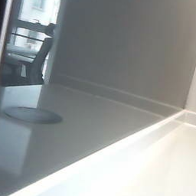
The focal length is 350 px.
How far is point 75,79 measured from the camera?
49.6cm

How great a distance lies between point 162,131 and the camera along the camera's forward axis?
1.003m

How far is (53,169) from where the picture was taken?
49.0 centimetres

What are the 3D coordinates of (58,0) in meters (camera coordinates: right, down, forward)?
(-0.046, -0.115, 0.416)

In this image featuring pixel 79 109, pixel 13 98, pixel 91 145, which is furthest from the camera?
pixel 91 145

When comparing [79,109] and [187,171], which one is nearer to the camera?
[79,109]

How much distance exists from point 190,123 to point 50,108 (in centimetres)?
95.1

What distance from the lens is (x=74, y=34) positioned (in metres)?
0.465

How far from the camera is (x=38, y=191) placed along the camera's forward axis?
422mm

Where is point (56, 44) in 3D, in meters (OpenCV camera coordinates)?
(-0.050, -0.066, 0.434)

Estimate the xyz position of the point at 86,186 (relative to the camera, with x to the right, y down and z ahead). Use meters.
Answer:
(-0.017, 0.139, 0.548)

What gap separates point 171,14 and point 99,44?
0.375 meters

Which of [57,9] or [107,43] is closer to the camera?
[57,9]

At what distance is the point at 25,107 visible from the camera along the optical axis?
1.327ft

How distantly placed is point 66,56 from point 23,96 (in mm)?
95

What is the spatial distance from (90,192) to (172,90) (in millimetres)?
575

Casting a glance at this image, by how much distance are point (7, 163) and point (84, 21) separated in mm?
214

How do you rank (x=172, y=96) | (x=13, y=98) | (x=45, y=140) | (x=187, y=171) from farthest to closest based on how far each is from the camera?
1. (x=172, y=96)
2. (x=187, y=171)
3. (x=45, y=140)
4. (x=13, y=98)

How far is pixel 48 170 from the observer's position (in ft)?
1.580

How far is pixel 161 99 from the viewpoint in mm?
956

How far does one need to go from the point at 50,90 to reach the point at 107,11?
0.566 ft

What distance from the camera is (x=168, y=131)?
1.096 m

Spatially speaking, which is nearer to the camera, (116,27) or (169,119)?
(116,27)
